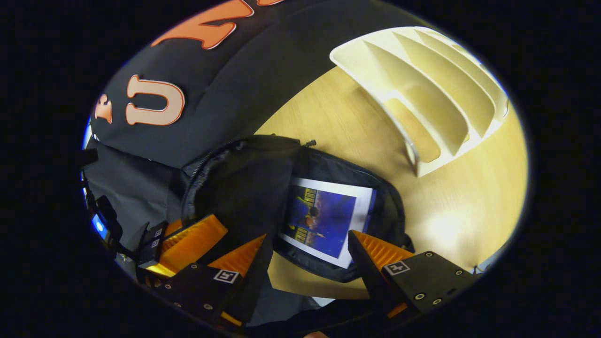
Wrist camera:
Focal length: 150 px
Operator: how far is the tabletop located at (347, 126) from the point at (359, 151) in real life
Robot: about 8.2 cm
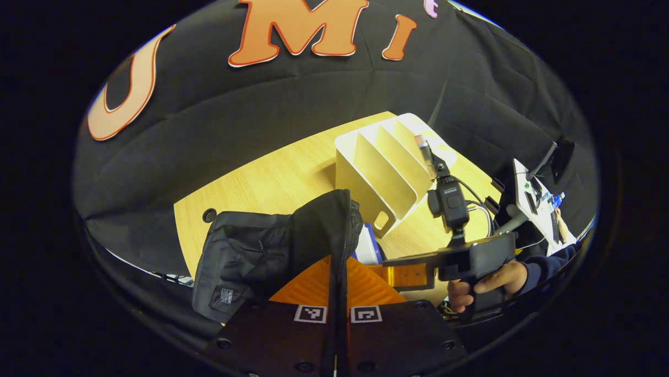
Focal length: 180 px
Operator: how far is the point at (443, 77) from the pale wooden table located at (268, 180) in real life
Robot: about 96.3 cm
